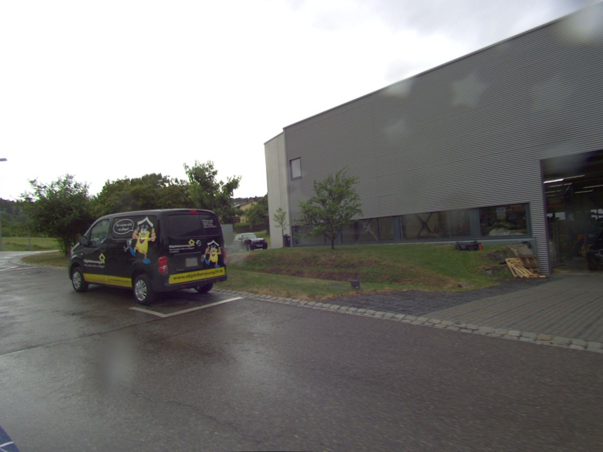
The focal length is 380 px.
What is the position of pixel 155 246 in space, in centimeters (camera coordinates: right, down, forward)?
(-271, 37, 677)

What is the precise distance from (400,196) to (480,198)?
390 centimetres

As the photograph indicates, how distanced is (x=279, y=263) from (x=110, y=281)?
1071cm

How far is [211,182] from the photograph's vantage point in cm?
1138

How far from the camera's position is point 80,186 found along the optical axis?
695 inches

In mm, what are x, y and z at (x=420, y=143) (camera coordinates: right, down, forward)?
(5812, -3967, 19074)

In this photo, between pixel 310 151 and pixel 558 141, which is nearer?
pixel 558 141

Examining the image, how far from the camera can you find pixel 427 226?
105 ft

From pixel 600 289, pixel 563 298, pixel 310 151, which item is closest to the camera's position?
pixel 563 298

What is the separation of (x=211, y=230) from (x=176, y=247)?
996 mm

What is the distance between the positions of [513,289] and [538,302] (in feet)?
7.55

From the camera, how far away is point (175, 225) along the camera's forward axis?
6.99m

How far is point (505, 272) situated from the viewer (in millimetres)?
14192

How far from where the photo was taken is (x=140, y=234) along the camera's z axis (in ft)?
23.3

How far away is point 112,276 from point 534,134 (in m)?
16.2

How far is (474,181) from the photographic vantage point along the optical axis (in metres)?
17.4

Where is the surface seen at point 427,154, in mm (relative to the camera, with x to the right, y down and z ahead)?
(6135, -3375, 18907)

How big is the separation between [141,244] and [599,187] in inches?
1672

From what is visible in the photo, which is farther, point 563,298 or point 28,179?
point 28,179

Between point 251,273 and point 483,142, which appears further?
point 483,142

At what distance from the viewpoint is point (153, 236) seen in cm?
689

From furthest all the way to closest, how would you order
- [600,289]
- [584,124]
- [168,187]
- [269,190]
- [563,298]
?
[269,190] > [584,124] > [168,187] > [600,289] > [563,298]

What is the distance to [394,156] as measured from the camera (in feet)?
66.0
